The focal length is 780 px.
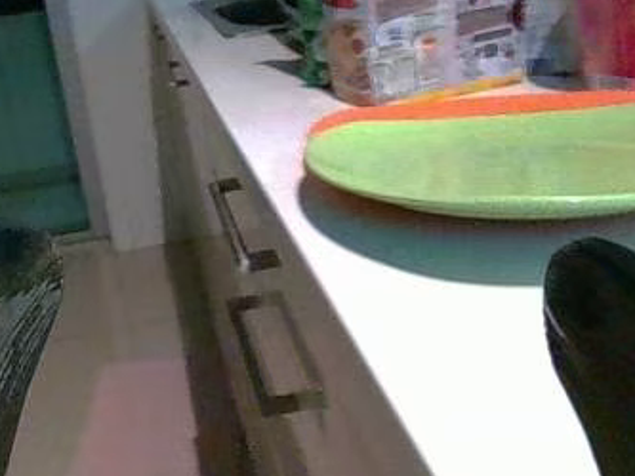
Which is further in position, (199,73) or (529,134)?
(199,73)

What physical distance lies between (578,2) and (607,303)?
514 millimetres

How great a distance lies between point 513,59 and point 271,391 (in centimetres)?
32.7

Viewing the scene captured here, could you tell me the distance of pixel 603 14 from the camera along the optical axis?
1.763 ft

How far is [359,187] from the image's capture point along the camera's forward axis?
13.85 inches

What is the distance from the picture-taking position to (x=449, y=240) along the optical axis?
0.371 m

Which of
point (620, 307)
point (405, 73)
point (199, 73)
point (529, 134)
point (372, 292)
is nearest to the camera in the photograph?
point (620, 307)

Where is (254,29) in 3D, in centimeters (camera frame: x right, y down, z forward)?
(-8.8, -29.1, 106.7)

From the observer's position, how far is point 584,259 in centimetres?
9.7

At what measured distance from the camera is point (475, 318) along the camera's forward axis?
1.002 feet

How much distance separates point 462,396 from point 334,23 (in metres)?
0.415

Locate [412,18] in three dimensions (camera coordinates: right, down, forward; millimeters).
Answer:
(70, -165, 581)

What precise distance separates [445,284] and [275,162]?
0.666 feet

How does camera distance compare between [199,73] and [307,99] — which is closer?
[307,99]

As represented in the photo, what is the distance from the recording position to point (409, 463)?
0.247m

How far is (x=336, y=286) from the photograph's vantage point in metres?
0.340

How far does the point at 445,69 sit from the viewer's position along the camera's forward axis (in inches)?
23.77

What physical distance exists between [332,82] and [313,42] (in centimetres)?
5.2

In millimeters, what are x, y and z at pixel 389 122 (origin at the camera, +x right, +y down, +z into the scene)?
(45, -73, 496)

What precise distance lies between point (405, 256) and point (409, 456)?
0.129 metres

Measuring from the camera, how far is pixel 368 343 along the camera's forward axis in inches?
11.60

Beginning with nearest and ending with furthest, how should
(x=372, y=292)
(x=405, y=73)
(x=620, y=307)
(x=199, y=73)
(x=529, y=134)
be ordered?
(x=620, y=307) → (x=372, y=292) → (x=529, y=134) → (x=405, y=73) → (x=199, y=73)

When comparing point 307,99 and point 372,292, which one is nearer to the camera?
point 372,292
